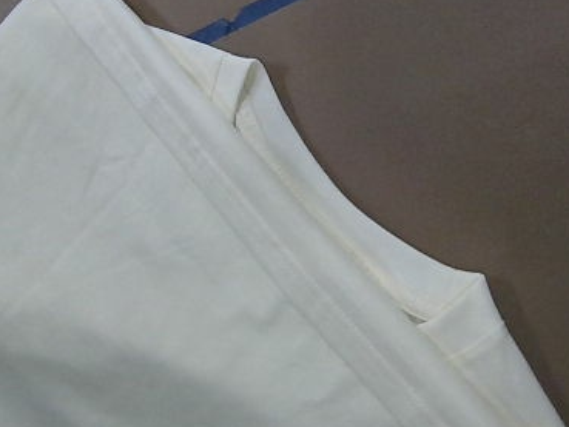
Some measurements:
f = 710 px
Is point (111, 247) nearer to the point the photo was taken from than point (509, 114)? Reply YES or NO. NO
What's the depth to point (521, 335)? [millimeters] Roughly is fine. Approximately 318 mm.
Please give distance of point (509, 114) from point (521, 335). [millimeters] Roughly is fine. 101 mm
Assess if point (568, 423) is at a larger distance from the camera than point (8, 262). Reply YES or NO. NO
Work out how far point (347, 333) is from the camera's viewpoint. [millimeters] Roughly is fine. The camera is 361 mm from point (347, 333).
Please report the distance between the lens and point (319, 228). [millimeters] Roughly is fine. That's 364 mm.
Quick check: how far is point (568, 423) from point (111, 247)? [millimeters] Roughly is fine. 264 mm or so.
